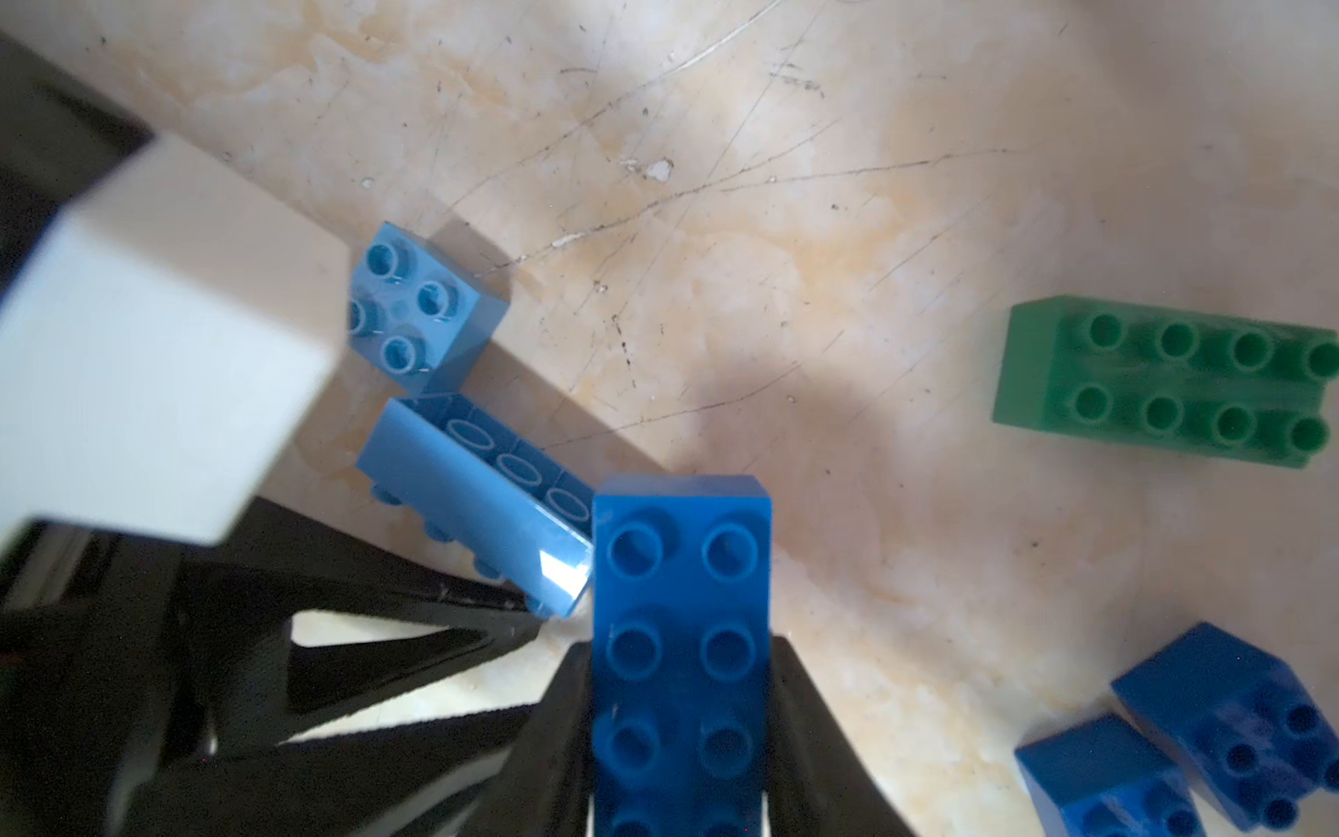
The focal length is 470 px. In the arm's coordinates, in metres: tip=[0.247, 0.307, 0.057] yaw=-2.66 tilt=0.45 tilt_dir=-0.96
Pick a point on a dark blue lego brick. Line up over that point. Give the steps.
Dark blue lego brick: pixel (681, 552)
Where the gripper would land: (675, 680)
Gap right in the picture ≈ 0.001 m
Gap up in the picture ≈ 0.028 m
Picture right, in the arm's axes = (cos(yaw), sin(yaw)) = (cos(-2.66), sin(-2.66)) = (-0.886, -0.463)
Picture up, in the arm's axes = (-sin(yaw), cos(yaw)) = (0.463, -0.886)
Move = gap right × picture right + gap up × picture up = 0.001 × (-0.886, -0.463) + 0.028 × (0.463, -0.886) = (0.012, -0.025) m
Target = tip + move = (0.247, 0.307) + (0.012, -0.025) = (0.259, 0.282) m
Length of the move = √(0.012² + (-0.025)²) = 0.028 m
Already lined up (within 0.02 m)? 0.028 ≥ 0.02, so no
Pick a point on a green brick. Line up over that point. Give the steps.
Green brick: pixel (1160, 384)
Where the gripper would land: (675, 680)
Gap right in the picture ≈ 0.116 m
Gap up in the picture ≈ 0.057 m
Picture right, in the arm's axes = (cos(yaw), sin(yaw)) = (cos(-2.66), sin(-2.66)) = (-0.886, -0.463)
Picture up, in the arm's axes = (-sin(yaw), cos(yaw)) = (0.463, -0.886)
Move = gap right × picture right + gap up × picture up = 0.116 × (-0.886, -0.463) + 0.057 × (0.463, -0.886) = (-0.076, -0.104) m
Target = tip + move = (0.247, 0.307) + (-0.076, -0.104) = (0.171, 0.203) m
Length of the move = √((-0.076)² + (-0.104)²) = 0.129 m
Already lined up (within 0.02 m)? 0.129 ≥ 0.02, so no
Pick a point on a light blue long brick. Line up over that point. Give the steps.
Light blue long brick: pixel (471, 485)
Where the gripper would land: (675, 680)
Gap right in the picture ≈ -0.050 m
Gap up in the picture ≈ 0.034 m
Picture right, in the arm's axes = (cos(yaw), sin(yaw)) = (cos(-2.66), sin(-2.66)) = (-0.886, -0.463)
Picture up, in the arm's axes = (-sin(yaw), cos(yaw)) = (0.463, -0.886)
Move = gap right × picture right + gap up × picture up = -0.050 × (-0.886, -0.463) + 0.034 × (0.463, -0.886) = (0.060, -0.007) m
Target = tip + move = (0.247, 0.307) + (0.060, -0.007) = (0.307, 0.300) m
Length of the move = √(0.060² + (-0.007)²) = 0.060 m
Already lined up (within 0.02 m)? 0.060 ≥ 0.02, so no
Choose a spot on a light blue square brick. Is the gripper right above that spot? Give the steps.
Light blue square brick: pixel (420, 311)
Where the gripper would land: (675, 680)
Gap right in the picture ≈ -0.068 m
Gap up in the picture ≈ 0.074 m
Picture right, in the arm's axes = (cos(yaw), sin(yaw)) = (cos(-2.66), sin(-2.66)) = (-0.886, -0.463)
Picture up, in the arm's axes = (-sin(yaw), cos(yaw)) = (0.463, -0.886)
Move = gap right × picture right + gap up × picture up = -0.068 × (-0.886, -0.463) + 0.074 × (0.463, -0.886) = (0.095, -0.034) m
Target = tip + move = (0.247, 0.307) + (0.095, -0.034) = (0.342, 0.273) m
Length of the move = √(0.095² + (-0.034)²) = 0.101 m
Lined up (within 0.02 m)? 0.101 ≥ 0.02, so no
